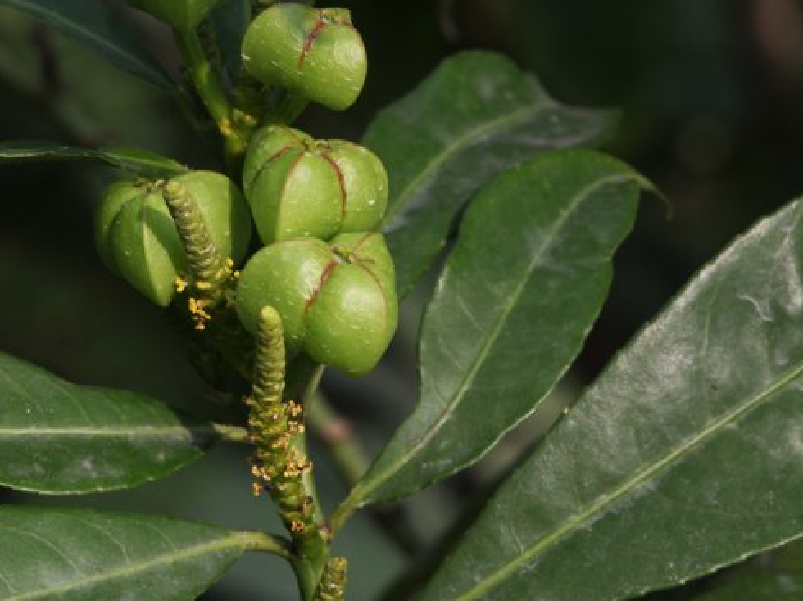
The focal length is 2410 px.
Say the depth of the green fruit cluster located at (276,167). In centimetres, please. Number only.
18

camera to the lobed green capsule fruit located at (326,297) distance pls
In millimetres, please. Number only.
180

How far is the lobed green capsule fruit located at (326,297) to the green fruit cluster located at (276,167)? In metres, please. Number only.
0.01

